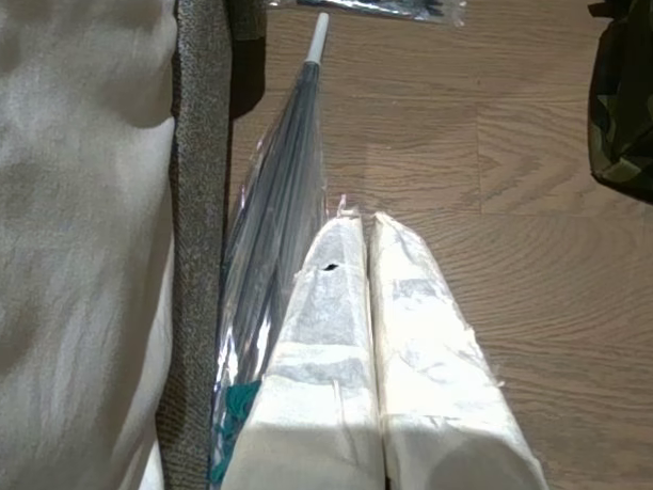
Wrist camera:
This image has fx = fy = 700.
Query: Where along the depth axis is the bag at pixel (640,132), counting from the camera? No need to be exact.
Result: 68 cm
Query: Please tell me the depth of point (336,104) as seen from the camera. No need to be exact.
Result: 78 cm
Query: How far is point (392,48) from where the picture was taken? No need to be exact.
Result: 80 cm
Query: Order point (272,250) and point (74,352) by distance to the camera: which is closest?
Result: point (74,352)
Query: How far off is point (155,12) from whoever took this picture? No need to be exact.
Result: 32 cm
